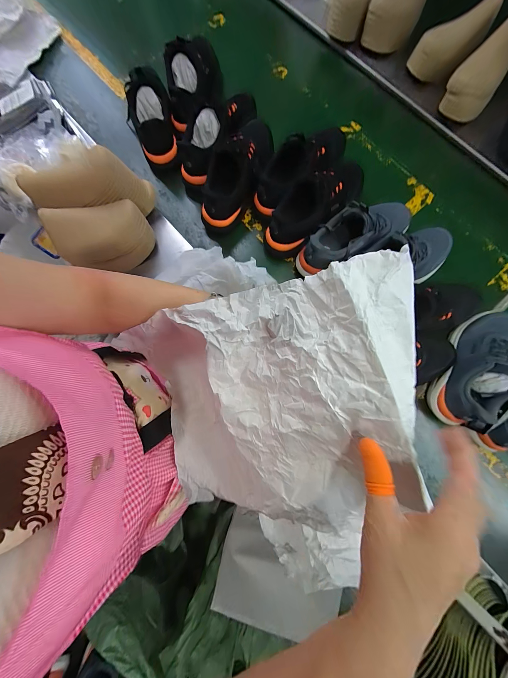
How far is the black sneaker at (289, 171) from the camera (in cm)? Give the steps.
Edges: (254, 209), (342, 131)
True size across the line of sight ~ 29.6 cm
Size in pixels = sqrt((342 - 254)**2 + (209 - 131)**2) = 118 px
Focal length ~ 240 px
Depth = focal length * true size / size in pixels = 240 * 29.6 / 118 = 60.2 cm
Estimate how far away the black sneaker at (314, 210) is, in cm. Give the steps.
Edges: (265, 248), (358, 164)
True size across the line of sight ~ 29.9 cm
Size in pixels = sqrt((358 - 265)**2 + (248 - 164)**2) = 125 px
Depth = focal length * true size / size in pixels = 240 * 29.9 / 125 = 57.4 cm
